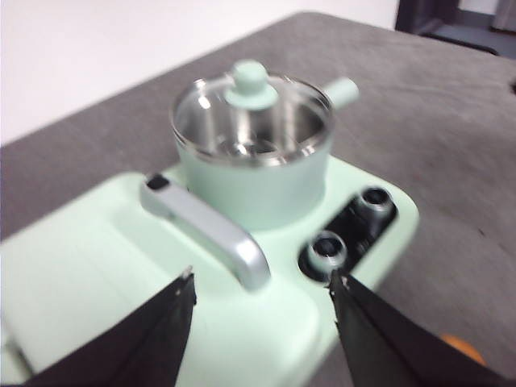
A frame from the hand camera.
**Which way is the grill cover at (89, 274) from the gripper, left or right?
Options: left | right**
left

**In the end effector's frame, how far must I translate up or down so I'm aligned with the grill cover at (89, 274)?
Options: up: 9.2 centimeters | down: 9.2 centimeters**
down: 9.2 centimeters

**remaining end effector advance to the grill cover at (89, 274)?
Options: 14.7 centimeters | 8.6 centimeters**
14.7 centimeters

